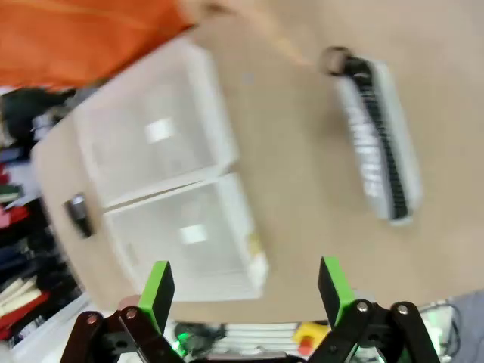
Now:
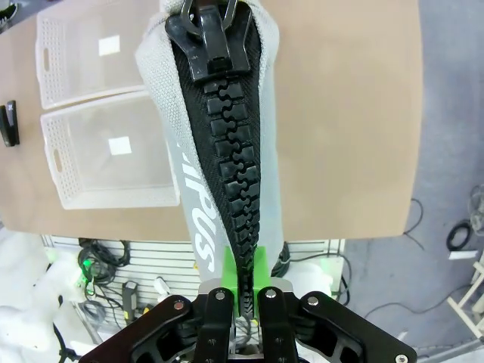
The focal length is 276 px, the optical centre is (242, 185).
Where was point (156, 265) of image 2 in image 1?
[255, 336]
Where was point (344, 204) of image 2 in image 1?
[449, 262]
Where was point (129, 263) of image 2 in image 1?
[226, 336]
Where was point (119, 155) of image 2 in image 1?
[194, 243]
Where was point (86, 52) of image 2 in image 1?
[136, 141]
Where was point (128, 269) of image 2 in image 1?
[226, 341]
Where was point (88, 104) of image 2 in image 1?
[148, 200]
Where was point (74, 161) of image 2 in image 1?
[151, 251]
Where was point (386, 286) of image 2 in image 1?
out of view
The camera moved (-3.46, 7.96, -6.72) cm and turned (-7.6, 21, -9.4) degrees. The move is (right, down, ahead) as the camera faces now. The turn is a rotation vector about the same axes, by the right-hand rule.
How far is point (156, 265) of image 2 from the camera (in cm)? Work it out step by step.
Match in image 1: (255, 336)
Lens distortion: too large to triangulate
Estimated depth ≈ 81.4 cm
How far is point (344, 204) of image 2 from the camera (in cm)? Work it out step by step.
Match in image 1: (449, 262)
Lens distortion: too large to triangulate
Estimated depth ≈ 54.9 cm
